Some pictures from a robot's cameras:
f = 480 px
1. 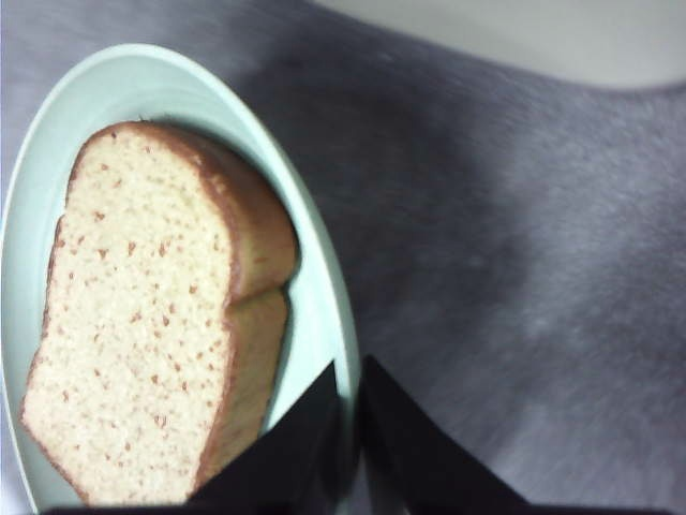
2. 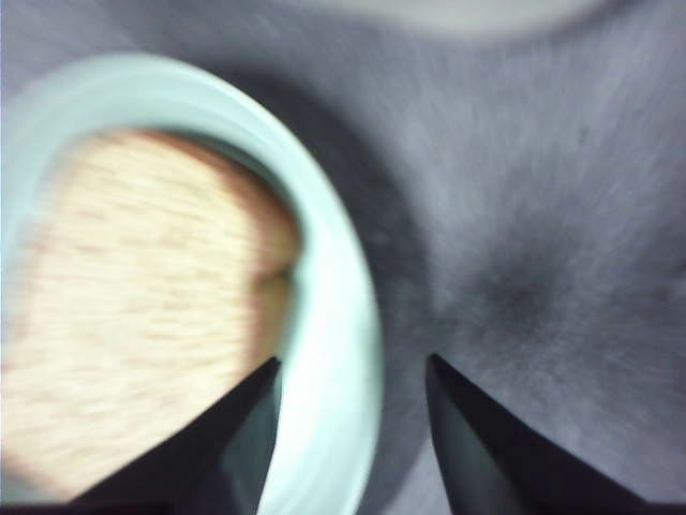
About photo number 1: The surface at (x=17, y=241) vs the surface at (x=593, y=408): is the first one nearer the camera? Nope.
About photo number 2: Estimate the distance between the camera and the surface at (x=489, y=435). 8.3 centimeters.
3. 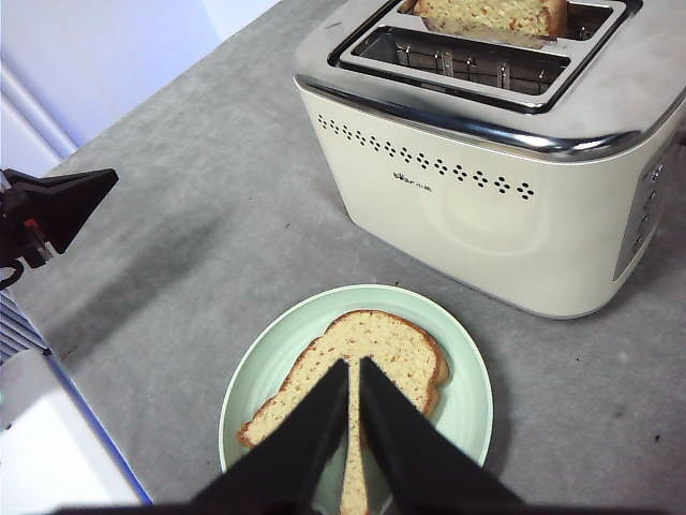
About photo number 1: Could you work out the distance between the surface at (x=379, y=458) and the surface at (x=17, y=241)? 16.3 centimeters.
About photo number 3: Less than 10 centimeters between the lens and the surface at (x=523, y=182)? Nope.
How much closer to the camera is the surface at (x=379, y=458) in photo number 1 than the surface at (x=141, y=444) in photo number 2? 7.9 centimeters.
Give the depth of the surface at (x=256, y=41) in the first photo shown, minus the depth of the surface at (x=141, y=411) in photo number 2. 5.2 centimeters.
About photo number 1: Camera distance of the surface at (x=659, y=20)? 11.8 centimeters.
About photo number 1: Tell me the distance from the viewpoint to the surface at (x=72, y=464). 17.7 centimeters.
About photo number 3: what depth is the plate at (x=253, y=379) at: 40.2 centimeters.
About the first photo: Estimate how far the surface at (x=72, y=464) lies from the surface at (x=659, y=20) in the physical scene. 23.0 centimeters.
